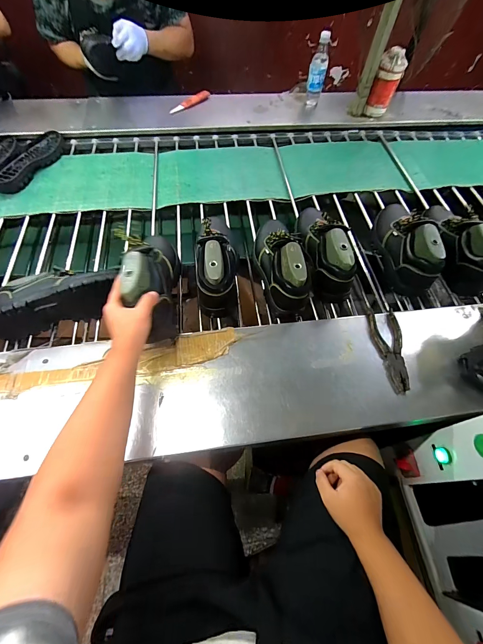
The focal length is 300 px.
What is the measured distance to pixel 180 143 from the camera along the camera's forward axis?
1126 mm

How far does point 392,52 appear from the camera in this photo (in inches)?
41.69

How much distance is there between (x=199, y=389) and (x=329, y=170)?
0.953 metres

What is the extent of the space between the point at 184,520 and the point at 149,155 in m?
1.111

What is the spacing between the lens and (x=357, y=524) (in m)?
0.439

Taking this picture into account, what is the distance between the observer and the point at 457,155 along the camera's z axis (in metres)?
1.187

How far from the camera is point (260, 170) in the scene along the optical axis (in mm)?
1059

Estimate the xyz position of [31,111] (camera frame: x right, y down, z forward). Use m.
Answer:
(-0.862, -0.865, 1.227)

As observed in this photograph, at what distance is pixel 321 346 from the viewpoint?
0.648 m

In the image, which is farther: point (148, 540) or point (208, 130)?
point (208, 130)

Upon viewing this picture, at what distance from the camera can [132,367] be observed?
470 millimetres

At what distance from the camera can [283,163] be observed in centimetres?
110.6

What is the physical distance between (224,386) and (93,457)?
0.875ft

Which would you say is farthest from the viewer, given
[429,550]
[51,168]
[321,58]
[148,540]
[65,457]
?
[321,58]

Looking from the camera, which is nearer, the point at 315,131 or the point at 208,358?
the point at 208,358

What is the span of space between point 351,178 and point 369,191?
0.127 meters

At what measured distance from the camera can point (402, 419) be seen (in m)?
0.584

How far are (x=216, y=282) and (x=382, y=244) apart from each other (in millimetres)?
502

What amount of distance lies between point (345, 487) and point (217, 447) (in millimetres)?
221

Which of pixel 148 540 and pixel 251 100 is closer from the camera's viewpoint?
pixel 148 540

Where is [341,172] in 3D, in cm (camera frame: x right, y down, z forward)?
(36.8, -54.8, 109.3)

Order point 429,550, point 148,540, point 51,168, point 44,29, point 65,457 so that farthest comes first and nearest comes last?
point 44,29
point 51,168
point 429,550
point 148,540
point 65,457

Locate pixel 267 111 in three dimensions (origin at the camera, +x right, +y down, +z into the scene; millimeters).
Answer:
(104, -850, 1205)
